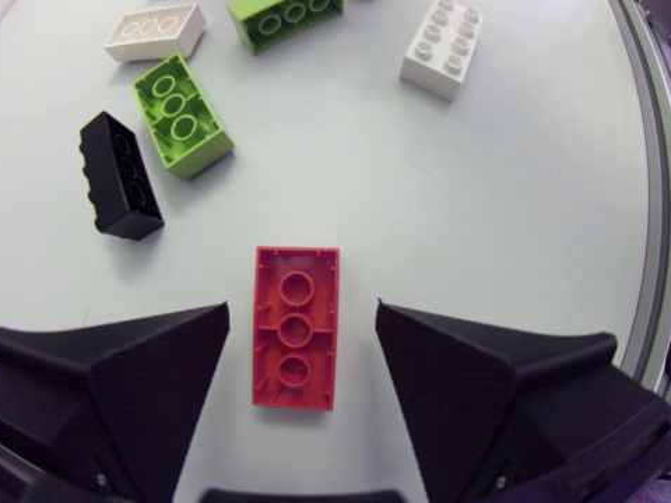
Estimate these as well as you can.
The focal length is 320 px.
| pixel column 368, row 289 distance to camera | 0.138 m |
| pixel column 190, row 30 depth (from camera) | 0.137 m |
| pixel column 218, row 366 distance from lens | 0.135 m |
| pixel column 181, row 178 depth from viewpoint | 0.134 m |
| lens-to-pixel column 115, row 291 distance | 0.138 m |
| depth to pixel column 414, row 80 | 0.144 m |
